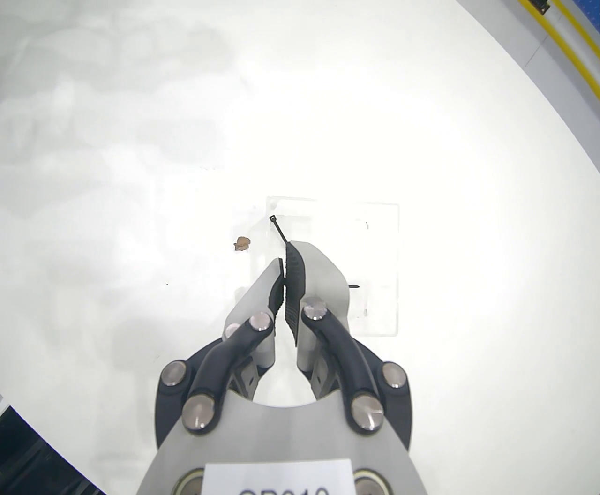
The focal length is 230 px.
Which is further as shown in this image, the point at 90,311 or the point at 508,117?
the point at 508,117

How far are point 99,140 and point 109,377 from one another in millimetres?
194

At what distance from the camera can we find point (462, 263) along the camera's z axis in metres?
0.205

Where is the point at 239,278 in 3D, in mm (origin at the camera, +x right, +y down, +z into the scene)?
(-43, 29, 188)

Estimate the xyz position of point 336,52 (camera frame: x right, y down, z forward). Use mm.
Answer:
(43, -178, 202)

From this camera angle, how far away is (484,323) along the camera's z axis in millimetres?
205

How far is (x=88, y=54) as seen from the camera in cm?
18.5

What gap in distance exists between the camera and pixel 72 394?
17.2cm

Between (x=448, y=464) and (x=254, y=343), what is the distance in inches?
10.56

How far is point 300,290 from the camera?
0.097 m

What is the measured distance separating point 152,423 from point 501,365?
0.319 m

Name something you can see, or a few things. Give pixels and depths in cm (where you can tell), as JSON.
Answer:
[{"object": "clear flat plate", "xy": [375, 263]}, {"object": "tiny brown crumb", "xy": [243, 243], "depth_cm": 18.9}]

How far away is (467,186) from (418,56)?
138mm

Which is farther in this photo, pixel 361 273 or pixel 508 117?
pixel 508 117

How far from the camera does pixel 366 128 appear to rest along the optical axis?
20.2 cm

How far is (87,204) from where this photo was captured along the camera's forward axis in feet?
0.591

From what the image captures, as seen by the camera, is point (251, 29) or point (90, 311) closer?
point (90, 311)

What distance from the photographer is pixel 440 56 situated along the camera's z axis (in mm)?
212
